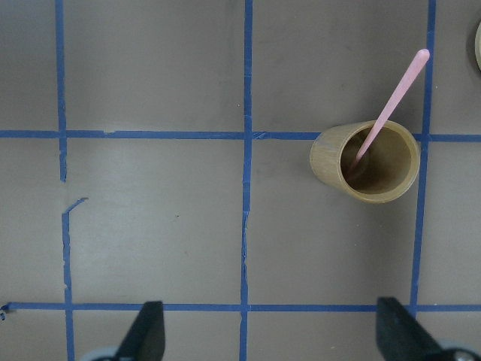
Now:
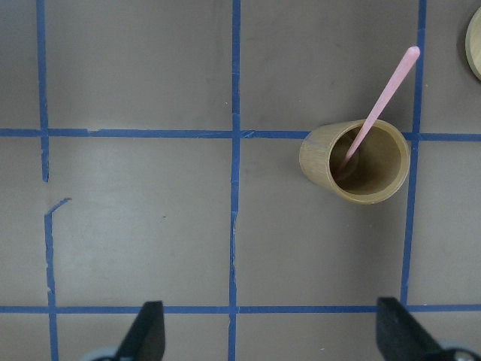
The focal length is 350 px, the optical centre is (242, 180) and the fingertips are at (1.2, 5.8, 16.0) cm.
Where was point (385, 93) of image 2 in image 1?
[396, 94]
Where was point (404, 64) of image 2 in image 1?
[414, 66]
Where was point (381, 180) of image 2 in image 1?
[391, 179]
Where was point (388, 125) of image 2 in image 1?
[398, 126]
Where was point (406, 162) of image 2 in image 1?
[416, 162]
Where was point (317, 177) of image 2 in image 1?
[328, 177]
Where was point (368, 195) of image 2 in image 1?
[379, 195]
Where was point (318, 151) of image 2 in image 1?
[329, 152]
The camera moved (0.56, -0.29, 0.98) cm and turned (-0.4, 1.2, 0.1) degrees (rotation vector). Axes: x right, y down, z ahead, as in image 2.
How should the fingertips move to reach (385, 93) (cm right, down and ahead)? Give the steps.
Match in image 1: (396, 94)
Lens distortion: small
Corrected for the turn = (396, 94) rotated by (0.4, -1.2, -0.1) degrees = (387, 92)
Shift in x = 387 − 385 = 2 px, too small to triangulate
Depth ≈ 28.4 cm
Right of the camera = (x − centre x) × depth / focal length = (385 − 242) × 28.4 / 350 = 11.6 cm
Down from the camera = (y − centre y) × depth / focal length = (93 − 180) × 28.4 / 350 = -7.1 cm
From the fingertips = (right, down, depth) − fingertips = (11.6, -7.1, 28.4) − (1.2, 5.8, 16.0) = (10.4, -12.9, 12.4) cm
Between the fingers? no
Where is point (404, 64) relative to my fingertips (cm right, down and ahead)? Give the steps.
Match in image 1: (414, 66)
Lens distortion: small
Corrected for the turn = (414, 66) rotated by (0.4, -1.2, -0.1) degrees = (405, 64)
Shift in x = 405 − 404 = 1 px, too small to triangulate
Depth ≈ 25.1 cm
Right of the camera = (x − centre x) × depth / focal length = (404 − 242) × 25.1 / 350 = 11.6 cm
Down from the camera = (y − centre y) × depth / focal length = (64 − 180) × 25.1 / 350 = -8.3 cm
From the fingertips = (right, down, depth) − fingertips = (11.6, -8.3, 25.1) − (1.2, 5.8, 16.0) = (10.4, -14.1, 9.1) cm
Between the fingers? no
